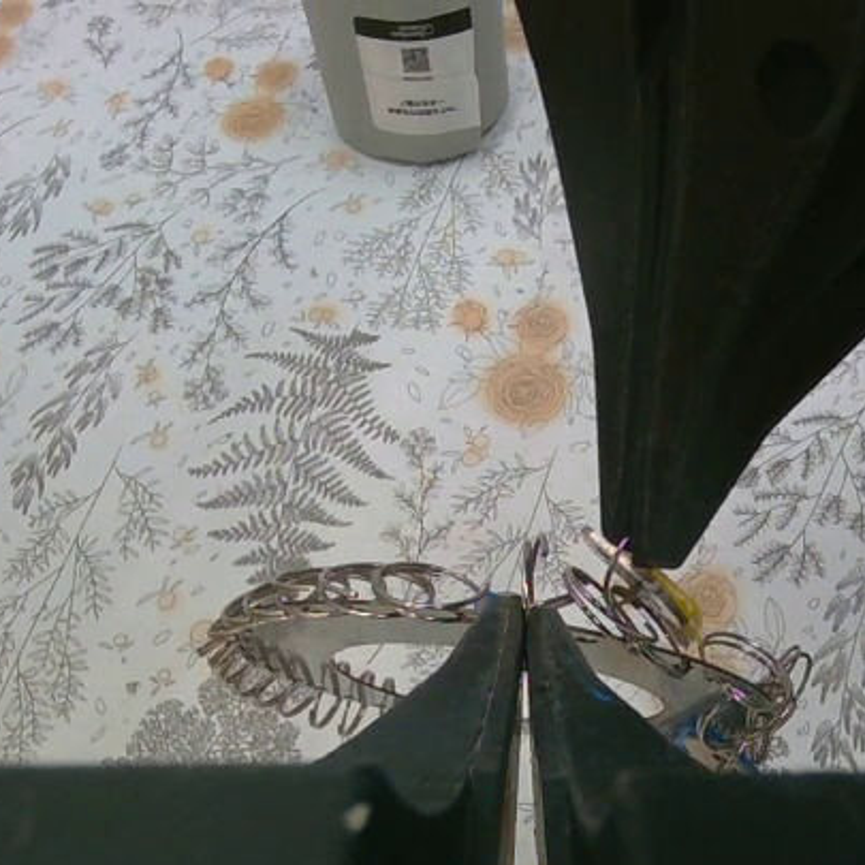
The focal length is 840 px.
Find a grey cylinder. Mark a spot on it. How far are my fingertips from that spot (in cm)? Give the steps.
Where the fingertips would meet: at (524, 621), depth ≈ 14.9 cm
Grey cylinder: at (413, 69), depth ≈ 44.1 cm
Ahead = object depth - fingertip depth = 44.1 - 14.9 = 29.2 cm
Right of the fingertips ≈ -6.2 cm
Down from the fingertips ≈ -25.7 cm
Straight-line distance = √(ahead² + right² + down²) = √(29.2² + (-6.2)² + (-25.7)²) = 39.4 cm
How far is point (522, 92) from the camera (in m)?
0.526
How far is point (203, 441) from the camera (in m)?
0.424
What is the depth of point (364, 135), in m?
0.490
